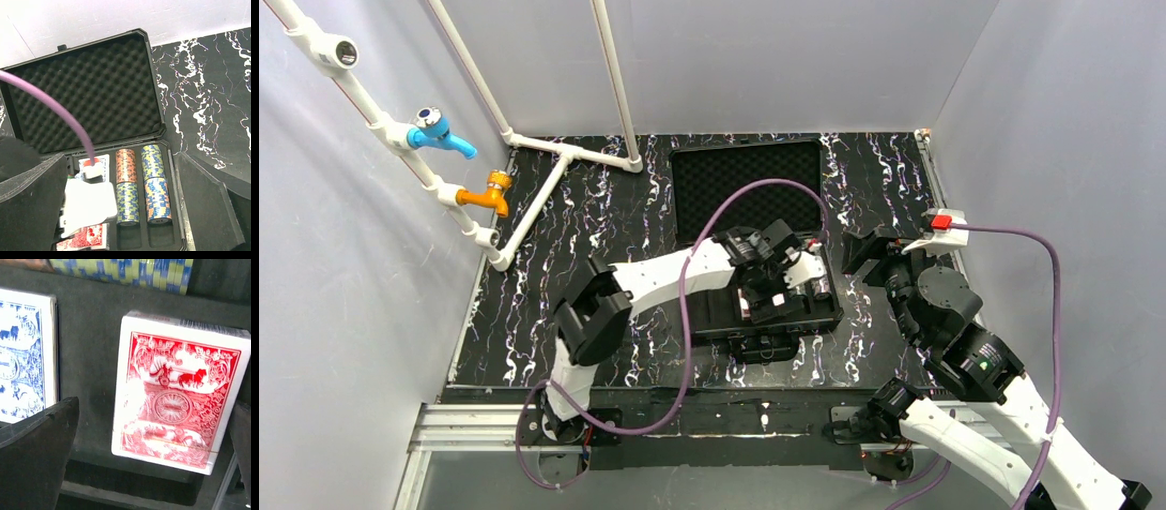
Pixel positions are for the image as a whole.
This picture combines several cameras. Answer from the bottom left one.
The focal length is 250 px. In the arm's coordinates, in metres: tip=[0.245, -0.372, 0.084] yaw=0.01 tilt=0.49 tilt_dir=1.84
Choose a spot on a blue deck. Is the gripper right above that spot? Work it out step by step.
Blue deck: at (2, 362)
Going straight down, the gripper lands at: (152, 403)
Error right in the image ≈ -0.092 m
Error up in the image ≈ 0.021 m
Image right, in the arm's axes = (cos(yaw), sin(yaw)) = (cos(0.01), sin(0.01)) = (1.000, 0.010)
Image up, in the arm's axes = (-sin(yaw), cos(yaw)) = (-0.010, 1.000)
Move = error right × image right + error up × image up = -0.092 × (1.000, 0.010) + 0.021 × (-0.010, 1.000) = (-0.092, 0.020) m
Target = tip + move = (0.245, -0.372) + (-0.092, 0.020) = (0.153, -0.352) m
Length of the move = √((-0.092)² + 0.020²) = 0.094 m
Lined up (within 0.02 m)? 0.094 ≥ 0.02, so no
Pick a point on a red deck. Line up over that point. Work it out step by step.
Red deck: at (182, 389)
Going straight down, the gripper lands at: (152, 403)
Error right in the image ≈ 0.018 m
Error up in the image ≈ 0.014 m
Image right, in the arm's axes = (cos(yaw), sin(yaw)) = (cos(0.01), sin(0.01)) = (1.000, 0.010)
Image up, in the arm's axes = (-sin(yaw), cos(yaw)) = (-0.010, 1.000)
Move = error right × image right + error up × image up = 0.018 × (1.000, 0.010) + 0.014 × (-0.010, 1.000) = (0.018, 0.014) m
Target = tip + move = (0.245, -0.372) + (0.018, 0.014) = (0.263, -0.358) m
Length of the move = √(0.018² + 0.014²) = 0.023 m
Lined up already (within 0.02 m)? 0.023 ≥ 0.02, so no
